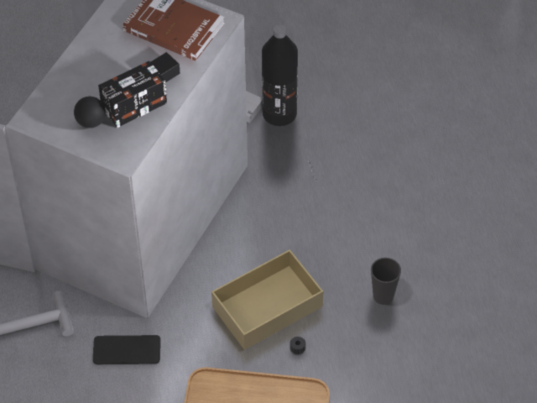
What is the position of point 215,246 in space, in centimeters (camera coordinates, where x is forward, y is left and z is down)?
(382.5, 12.7, 10.7)

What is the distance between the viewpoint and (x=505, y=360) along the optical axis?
143.05 inches

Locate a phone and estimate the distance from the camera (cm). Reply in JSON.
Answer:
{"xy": [127, 349], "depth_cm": 364.6}

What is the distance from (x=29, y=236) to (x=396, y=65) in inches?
43.10

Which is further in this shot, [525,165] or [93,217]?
[525,165]

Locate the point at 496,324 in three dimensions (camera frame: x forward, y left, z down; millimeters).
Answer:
(3691, -525, 283)

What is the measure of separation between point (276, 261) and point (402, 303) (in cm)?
30.9

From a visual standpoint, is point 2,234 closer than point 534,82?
Yes

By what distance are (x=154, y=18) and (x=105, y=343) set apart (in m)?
0.75

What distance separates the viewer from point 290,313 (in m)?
3.66

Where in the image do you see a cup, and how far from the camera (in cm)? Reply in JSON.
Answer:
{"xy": [384, 280], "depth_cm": 372.8}

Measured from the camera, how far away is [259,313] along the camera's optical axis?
3.71m

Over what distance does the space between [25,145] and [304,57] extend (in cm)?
103.9

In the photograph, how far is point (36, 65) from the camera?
4169mm

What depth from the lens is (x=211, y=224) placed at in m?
3.86

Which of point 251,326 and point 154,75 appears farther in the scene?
point 251,326

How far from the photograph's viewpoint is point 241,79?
3682 millimetres

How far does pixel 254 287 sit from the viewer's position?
3.75m

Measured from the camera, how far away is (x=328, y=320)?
12.139ft
